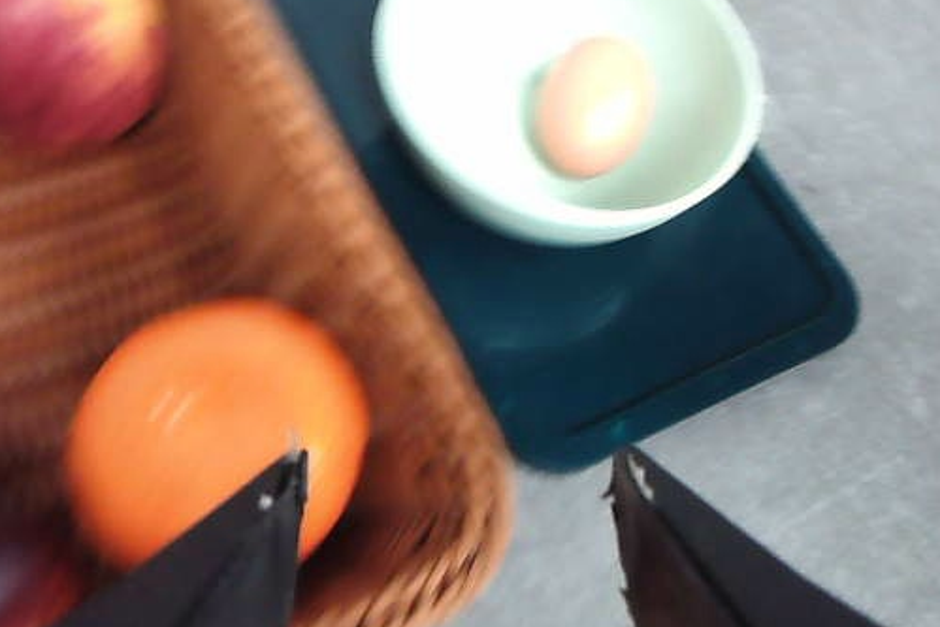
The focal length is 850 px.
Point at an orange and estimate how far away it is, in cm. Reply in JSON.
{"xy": [225, 385], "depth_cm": 22.1}
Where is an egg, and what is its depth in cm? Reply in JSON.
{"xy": [598, 91], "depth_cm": 34.7}
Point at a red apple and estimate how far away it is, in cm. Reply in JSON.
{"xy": [32, 16], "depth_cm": 25.1}
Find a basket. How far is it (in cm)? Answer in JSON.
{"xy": [2, 266], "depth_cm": 28.7}
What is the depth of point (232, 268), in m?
0.301
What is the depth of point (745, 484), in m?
0.313
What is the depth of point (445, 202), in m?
0.342
